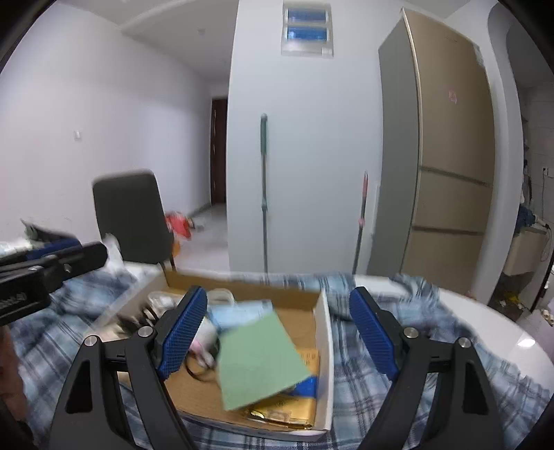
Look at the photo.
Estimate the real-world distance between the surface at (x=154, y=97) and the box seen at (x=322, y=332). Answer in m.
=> 2.84 m.
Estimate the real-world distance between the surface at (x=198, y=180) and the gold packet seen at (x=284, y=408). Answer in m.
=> 3.79 m.
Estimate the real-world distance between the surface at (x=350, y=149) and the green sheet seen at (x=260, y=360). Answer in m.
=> 1.24 m.
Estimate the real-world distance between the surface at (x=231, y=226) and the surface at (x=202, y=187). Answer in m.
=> 2.66 m.
